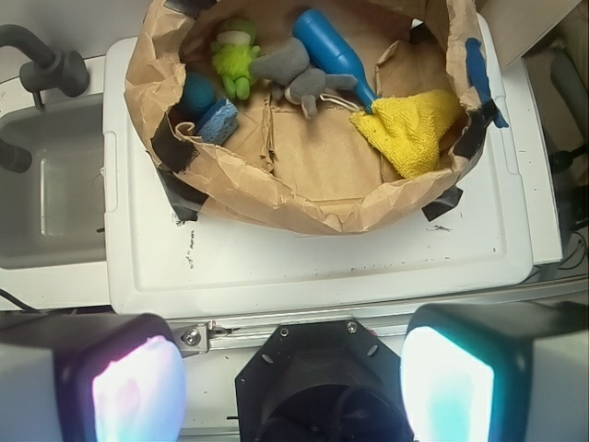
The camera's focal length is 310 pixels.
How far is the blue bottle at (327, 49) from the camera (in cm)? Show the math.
Physical size ~ 10.2 cm
Edge pixels: (299, 16), (372, 102)
Size in the image = sqrt((372 - 299)**2 + (102 - 16)**2) = 113 px
Distance = focal length * physical size / size in the image = 310 * 10.2 / 113 = 28.0 cm
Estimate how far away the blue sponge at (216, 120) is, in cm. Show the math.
Physical size ~ 2.8 cm
Edge pixels: (207, 112), (231, 134)
Size in the image = sqrt((231 - 207)**2 + (134 - 112)**2) = 33 px
Distance = focal length * physical size / size in the image = 310 * 2.8 / 33 = 26.3 cm
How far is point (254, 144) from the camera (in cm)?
28.5
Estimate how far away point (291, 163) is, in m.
0.285
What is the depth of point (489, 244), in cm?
27.6
